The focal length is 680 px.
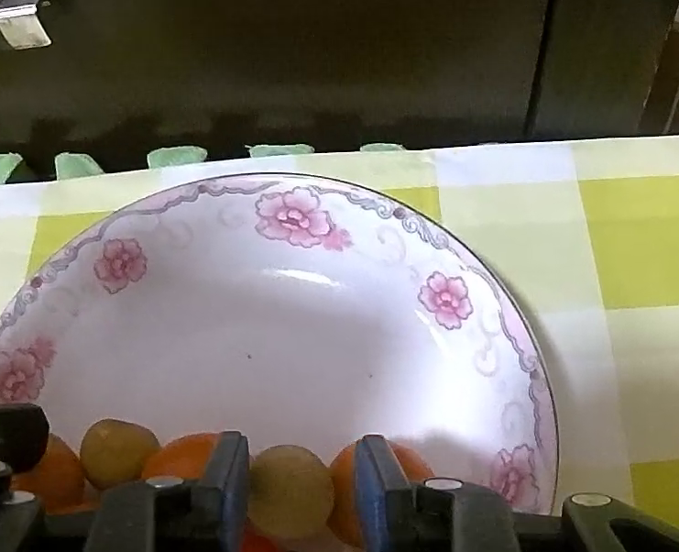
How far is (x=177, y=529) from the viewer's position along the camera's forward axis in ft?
0.31

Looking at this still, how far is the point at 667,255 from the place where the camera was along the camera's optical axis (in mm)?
239

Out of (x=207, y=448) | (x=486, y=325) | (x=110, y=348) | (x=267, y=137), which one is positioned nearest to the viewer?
(x=207, y=448)

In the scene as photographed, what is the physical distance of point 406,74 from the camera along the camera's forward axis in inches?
9.97

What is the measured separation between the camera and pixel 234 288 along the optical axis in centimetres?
23.6

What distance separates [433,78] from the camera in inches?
9.99

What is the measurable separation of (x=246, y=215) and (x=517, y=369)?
4.13 inches

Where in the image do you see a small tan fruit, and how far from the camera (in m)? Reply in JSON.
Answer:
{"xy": [288, 486], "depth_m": 0.168}

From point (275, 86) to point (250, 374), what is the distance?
113mm

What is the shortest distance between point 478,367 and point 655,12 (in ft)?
0.47

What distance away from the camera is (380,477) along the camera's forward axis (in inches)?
4.44

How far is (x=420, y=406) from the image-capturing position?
211mm

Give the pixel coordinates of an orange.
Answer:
(347, 486)

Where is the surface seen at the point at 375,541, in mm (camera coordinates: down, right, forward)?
(42, 6, 103)

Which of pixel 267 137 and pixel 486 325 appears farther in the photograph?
pixel 267 137

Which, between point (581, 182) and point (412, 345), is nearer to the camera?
point (412, 345)

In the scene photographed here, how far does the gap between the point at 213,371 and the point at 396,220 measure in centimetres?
7.8

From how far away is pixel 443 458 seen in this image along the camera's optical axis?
0.20 m

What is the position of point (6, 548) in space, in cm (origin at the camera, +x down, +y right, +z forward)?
(3.3, -4.0, 7.1)
